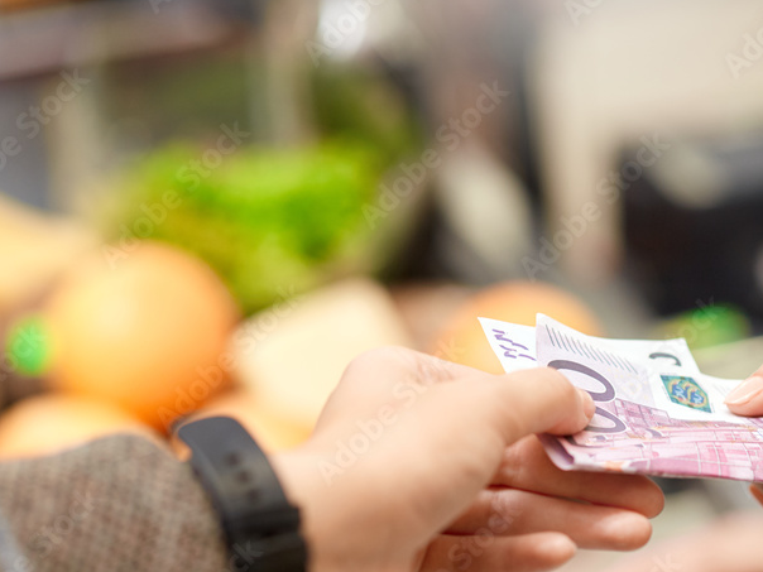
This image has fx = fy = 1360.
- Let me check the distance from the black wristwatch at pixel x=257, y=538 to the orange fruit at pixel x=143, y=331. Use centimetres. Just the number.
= 30.6
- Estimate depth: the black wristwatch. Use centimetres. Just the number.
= 34.1
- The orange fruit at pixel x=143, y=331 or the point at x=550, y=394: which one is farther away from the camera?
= orange fruit at pixel x=143, y=331
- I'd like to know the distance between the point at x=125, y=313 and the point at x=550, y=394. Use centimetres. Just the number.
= 32.1
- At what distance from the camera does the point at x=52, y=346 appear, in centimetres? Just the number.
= 64.5
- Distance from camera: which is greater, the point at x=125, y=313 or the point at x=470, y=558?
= point at x=125, y=313
